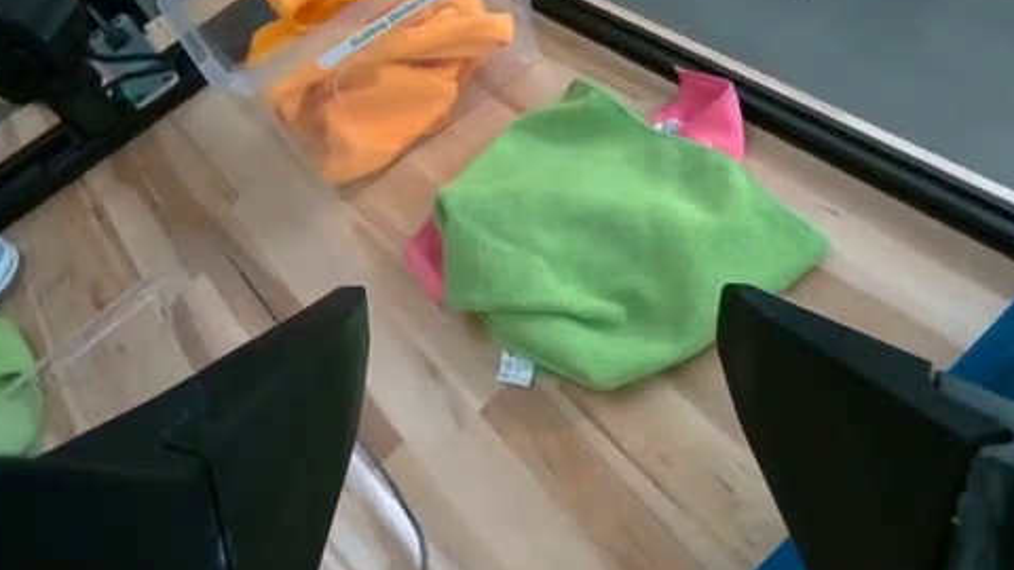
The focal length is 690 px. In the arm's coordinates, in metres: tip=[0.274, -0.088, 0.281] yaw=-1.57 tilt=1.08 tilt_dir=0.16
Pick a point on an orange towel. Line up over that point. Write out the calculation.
Orange towel: at (360, 108)
Where the gripper would land: below the picture
Offset right in the picture ~ -0.173 m
Offset up in the picture ~ 0.319 m
Picture right, in the arm's axes = (cos(yaw), sin(yaw)) = (cos(-1.57), sin(-1.57)) = (0.001, -1.000)
Picture up, in the arm's axes = (-sin(yaw), cos(yaw)) = (1.000, 0.001)
Move = offset right * picture right + offset up * picture up = -0.173 * (0.001, -1.000) + 0.319 * (1.000, 0.001) = (0.319, 0.173) m
Goal = tip + move = (0.274, -0.088) + (0.319, 0.173) = (0.593, 0.085) m
Length of the move = sqrt(0.319**2 + 0.173**2) = 0.363 m
Lined up before moving (within 0.02 m)? 0.363 >= 0.02, so no
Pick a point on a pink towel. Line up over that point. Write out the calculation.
Pink towel: at (702, 115)
Where the gripper would land: below the picture
Offset right in the picture ~ 0.066 m
Offset up in the picture ~ 0.296 m
Picture right, in the arm's axes = (cos(yaw), sin(yaw)) = (cos(-1.57), sin(-1.57)) = (0.001, -1.000)
Picture up, in the arm's axes = (-sin(yaw), cos(yaw)) = (1.000, 0.001)
Move = offset right * picture right + offset up * picture up = 0.066 * (0.001, -1.000) + 0.296 * (1.000, 0.001) = (0.296, -0.066) m
Goal = tip + move = (0.274, -0.088) + (0.296, -0.066) = (0.570, -0.154) m
Length of the move = sqrt(0.296**2 + (-0.066)**2) = 0.303 m
Lined up before moving (within 0.02 m)? 0.303 >= 0.02, so no
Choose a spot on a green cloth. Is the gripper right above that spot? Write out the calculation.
Green cloth: at (605, 218)
Where the gripper would land: below the picture
Offset right in the picture ~ -0.008 m
Offset up in the picture ~ 0.206 m
Picture right, in the arm's axes = (cos(yaw), sin(yaw)) = (cos(-1.57), sin(-1.57)) = (0.001, -1.000)
Picture up, in the arm's axes = (-sin(yaw), cos(yaw)) = (1.000, 0.001)
Move = offset right * picture right + offset up * picture up = -0.008 * (0.001, -1.000) + 0.206 * (1.000, 0.001) = (0.206, 0.008) m
Goal = tip + move = (0.274, -0.088) + (0.206, 0.008) = (0.480, -0.080) m
Length of the move = sqrt(0.206**2 + 0.008**2) = 0.206 m
Lined up (within 0.02 m)? 0.206 >= 0.02, so no
